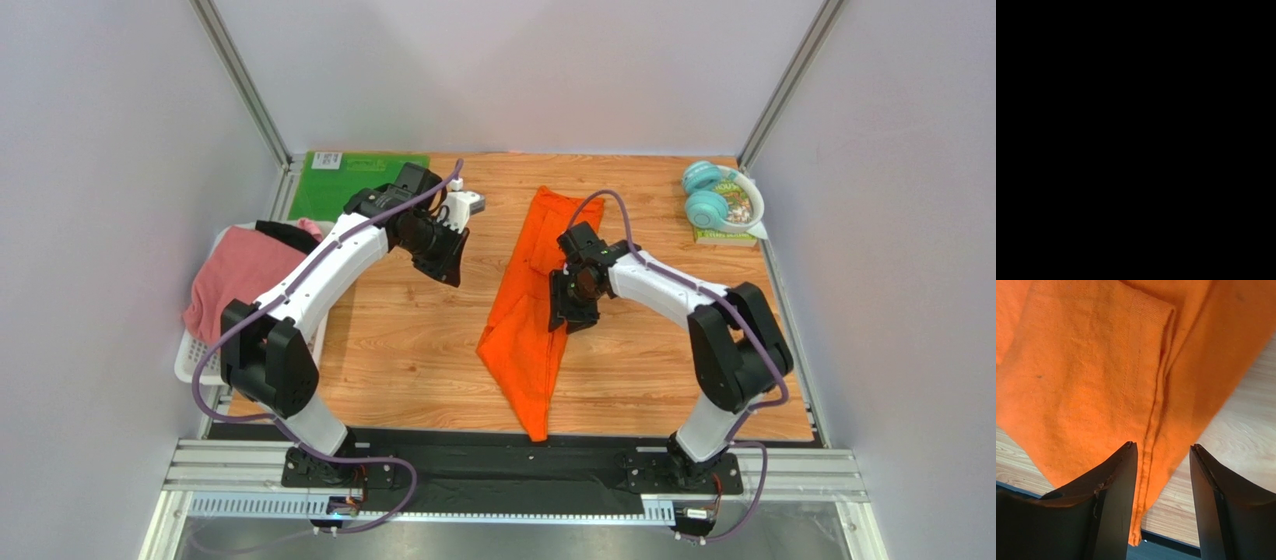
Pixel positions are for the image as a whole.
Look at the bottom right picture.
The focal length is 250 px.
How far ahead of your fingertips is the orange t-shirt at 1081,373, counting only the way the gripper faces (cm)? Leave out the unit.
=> 3.6
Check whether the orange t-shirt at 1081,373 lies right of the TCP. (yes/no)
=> no
